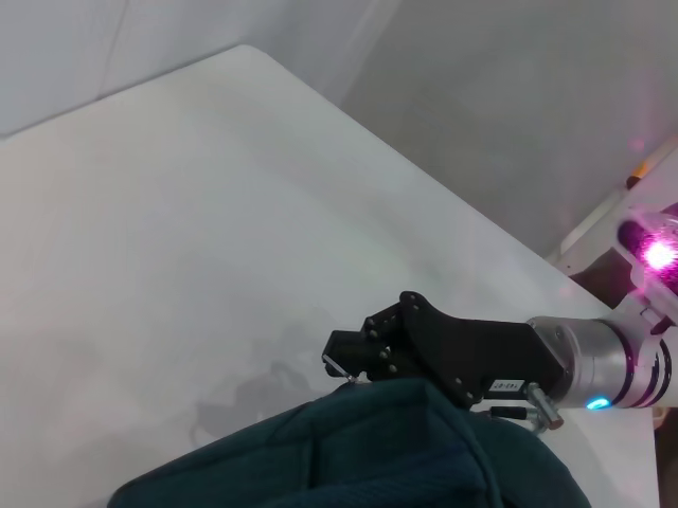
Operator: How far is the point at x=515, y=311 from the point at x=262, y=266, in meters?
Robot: 0.290 m
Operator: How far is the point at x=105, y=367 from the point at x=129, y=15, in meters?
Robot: 0.264 m
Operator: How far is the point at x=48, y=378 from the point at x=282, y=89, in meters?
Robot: 0.451 m
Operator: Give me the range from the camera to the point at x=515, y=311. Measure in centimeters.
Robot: 65.8 cm
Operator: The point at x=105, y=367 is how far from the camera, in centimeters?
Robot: 37.6 cm
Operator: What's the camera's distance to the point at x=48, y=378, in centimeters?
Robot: 35.4 cm
